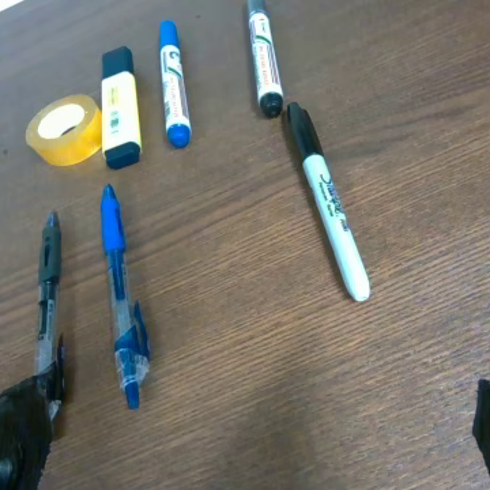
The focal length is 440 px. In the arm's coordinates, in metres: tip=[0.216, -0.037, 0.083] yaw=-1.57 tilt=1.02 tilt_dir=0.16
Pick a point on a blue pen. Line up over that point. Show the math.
Blue pen: at (119, 300)
Where the gripper would land: (329, 459)
Gap right in the picture: about -0.104 m
Gap up in the picture: about 0.077 m
Picture right, in the arm's axes = (cos(yaw), sin(yaw)) = (cos(-1.57), sin(-1.57)) = (0.001, -1.000)
Picture up, in the arm's axes = (-sin(yaw), cos(yaw)) = (1.000, 0.001)
Move = gap right * picture right + gap up * picture up = -0.104 * (0.001, -1.000) + 0.077 * (1.000, 0.001) = (0.077, 0.104) m
Target = tip + move = (0.216, -0.037) + (0.077, 0.104) = (0.293, 0.067) m
Distance to move = sqrt(0.077^2 + 0.104^2) = 0.129 m
Already lined up (within 0.02 m)? 0.129 >= 0.02, so no
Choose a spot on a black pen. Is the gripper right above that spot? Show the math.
Black pen: at (48, 294)
Where the gripper would land: (329, 459)
Gap right in the picture: about -0.152 m
Gap up in the picture: about 0.087 m
Picture right, in the arm's axes = (cos(yaw), sin(yaw)) = (cos(-1.57), sin(-1.57)) = (0.001, -1.000)
Picture up, in the arm's axes = (-sin(yaw), cos(yaw)) = (1.000, 0.001)
Move = gap right * picture right + gap up * picture up = -0.152 * (0.001, -1.000) + 0.087 * (1.000, 0.001) = (0.087, 0.152) m
Target = tip + move = (0.216, -0.037) + (0.087, 0.152) = (0.303, 0.115) m
Distance to move = sqrt(0.087^2 + 0.152^2) = 0.175 m
Lined up (within 0.02 m)? 0.175 >= 0.02, so no
